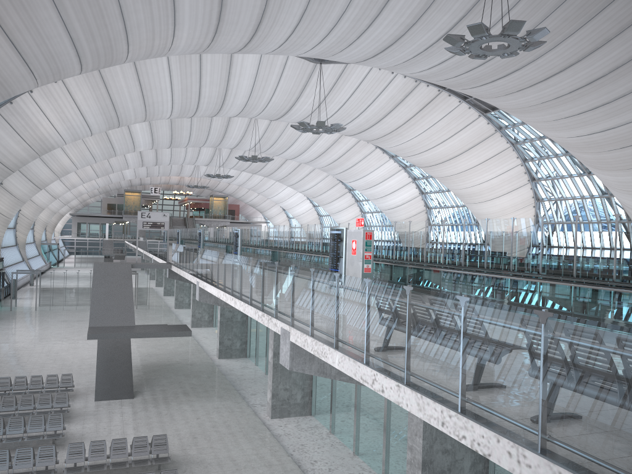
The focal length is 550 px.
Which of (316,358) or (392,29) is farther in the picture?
(392,29)

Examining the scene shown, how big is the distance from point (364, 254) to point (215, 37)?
54.3ft

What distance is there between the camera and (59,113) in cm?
3707

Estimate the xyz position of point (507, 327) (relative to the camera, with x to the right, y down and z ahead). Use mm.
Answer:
(1536, 725, 4386)

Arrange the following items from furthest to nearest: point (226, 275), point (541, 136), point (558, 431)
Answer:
point (541, 136)
point (226, 275)
point (558, 431)

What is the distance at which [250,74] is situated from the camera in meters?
39.9

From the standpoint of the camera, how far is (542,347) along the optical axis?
13.2 ft

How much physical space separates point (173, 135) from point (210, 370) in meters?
37.9

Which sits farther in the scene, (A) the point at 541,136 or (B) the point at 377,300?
(A) the point at 541,136

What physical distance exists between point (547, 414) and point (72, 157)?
191 ft

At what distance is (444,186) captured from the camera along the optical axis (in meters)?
62.3

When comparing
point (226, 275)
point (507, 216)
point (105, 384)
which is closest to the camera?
point (226, 275)

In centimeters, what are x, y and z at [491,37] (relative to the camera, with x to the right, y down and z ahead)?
(655, -742, 2041)

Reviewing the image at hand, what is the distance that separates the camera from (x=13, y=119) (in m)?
35.5

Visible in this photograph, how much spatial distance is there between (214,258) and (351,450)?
737 centimetres

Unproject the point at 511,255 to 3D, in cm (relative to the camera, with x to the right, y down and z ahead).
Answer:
(477, 46, 1333)

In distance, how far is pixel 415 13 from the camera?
86.5 ft

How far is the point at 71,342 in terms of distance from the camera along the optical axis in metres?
31.6

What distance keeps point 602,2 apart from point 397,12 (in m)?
9.79

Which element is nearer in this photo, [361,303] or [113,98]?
[361,303]

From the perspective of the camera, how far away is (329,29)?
89.1ft

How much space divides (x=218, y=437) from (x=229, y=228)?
1089 inches

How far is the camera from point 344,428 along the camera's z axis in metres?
17.7
